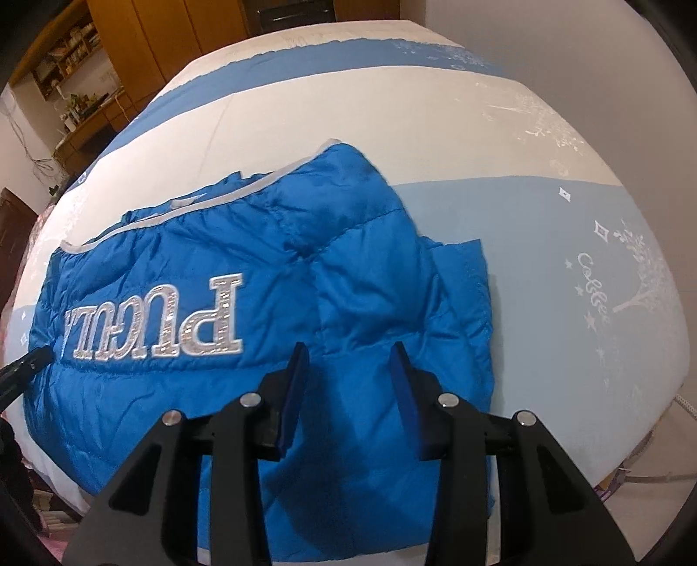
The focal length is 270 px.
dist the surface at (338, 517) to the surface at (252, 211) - 17.7 cm
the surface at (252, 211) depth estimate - 16.2 cm
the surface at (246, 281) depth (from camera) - 14.0 cm
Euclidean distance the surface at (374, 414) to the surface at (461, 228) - 15.9 cm
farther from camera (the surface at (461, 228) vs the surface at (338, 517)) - the surface at (461, 228)
